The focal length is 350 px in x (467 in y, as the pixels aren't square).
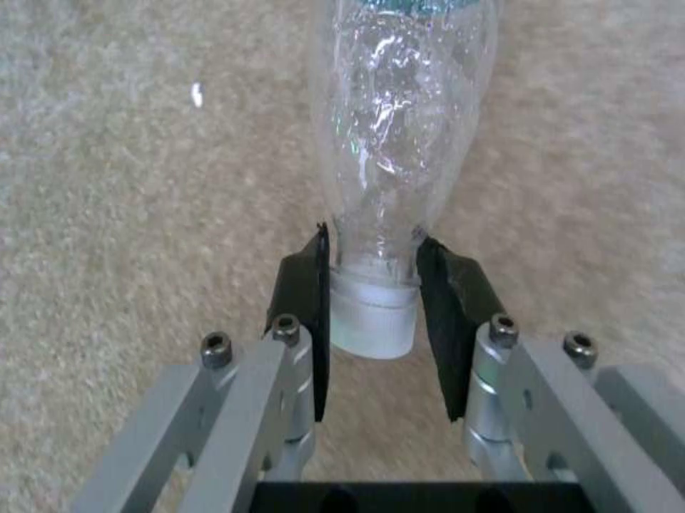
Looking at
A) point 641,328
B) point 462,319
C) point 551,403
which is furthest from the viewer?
point 641,328

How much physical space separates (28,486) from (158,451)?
18.2 cm

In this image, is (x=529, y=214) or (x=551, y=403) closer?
(x=551, y=403)

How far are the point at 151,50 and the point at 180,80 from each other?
2.2 cm

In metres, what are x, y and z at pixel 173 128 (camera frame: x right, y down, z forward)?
(-0.093, -0.052, 0.189)

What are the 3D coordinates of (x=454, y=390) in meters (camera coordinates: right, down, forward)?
(0.033, 0.029, 0.101)

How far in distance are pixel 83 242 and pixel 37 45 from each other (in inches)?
3.49

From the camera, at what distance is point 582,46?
0.587ft

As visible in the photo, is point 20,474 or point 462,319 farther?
point 20,474

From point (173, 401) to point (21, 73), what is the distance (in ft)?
0.70

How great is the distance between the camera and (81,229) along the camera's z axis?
18.6 centimetres

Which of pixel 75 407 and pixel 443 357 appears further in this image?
pixel 75 407

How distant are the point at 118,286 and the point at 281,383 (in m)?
0.15

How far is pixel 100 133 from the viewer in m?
0.19

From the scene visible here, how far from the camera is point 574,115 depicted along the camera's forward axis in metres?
0.18

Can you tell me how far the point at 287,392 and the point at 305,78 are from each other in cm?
14.1

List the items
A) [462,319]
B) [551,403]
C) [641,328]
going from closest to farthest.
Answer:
[551,403] → [462,319] → [641,328]

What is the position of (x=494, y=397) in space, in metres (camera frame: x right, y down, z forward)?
(0.039, 0.027, 0.089)

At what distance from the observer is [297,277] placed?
0.11m

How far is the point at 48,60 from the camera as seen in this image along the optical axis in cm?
19.3

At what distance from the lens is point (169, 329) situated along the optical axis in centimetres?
18.1

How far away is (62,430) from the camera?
17.9cm

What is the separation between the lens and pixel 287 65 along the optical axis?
186mm
